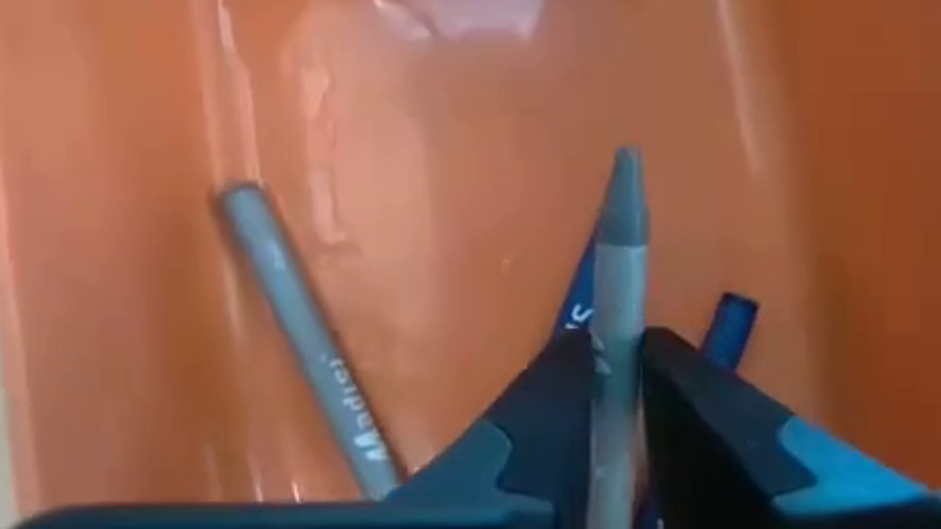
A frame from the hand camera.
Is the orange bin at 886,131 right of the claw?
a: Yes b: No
a
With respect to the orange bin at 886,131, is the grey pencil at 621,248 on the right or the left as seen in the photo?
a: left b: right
a
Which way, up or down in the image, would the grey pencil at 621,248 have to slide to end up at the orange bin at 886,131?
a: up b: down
a
